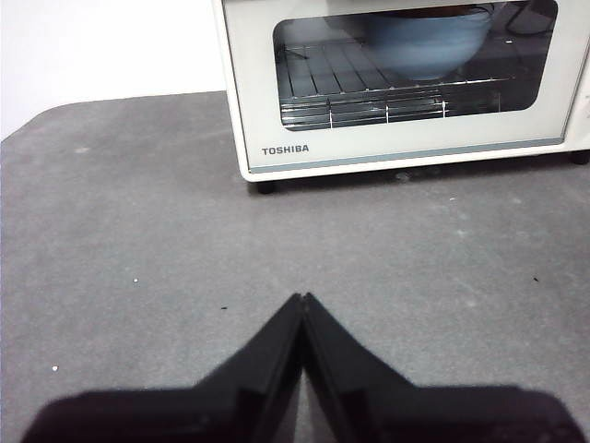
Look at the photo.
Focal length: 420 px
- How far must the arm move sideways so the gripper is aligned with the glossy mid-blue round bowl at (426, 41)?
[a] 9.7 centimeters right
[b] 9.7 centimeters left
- [a] 9.7 centimeters right
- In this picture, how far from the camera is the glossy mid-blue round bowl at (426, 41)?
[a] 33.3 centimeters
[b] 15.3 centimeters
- [a] 33.3 centimeters
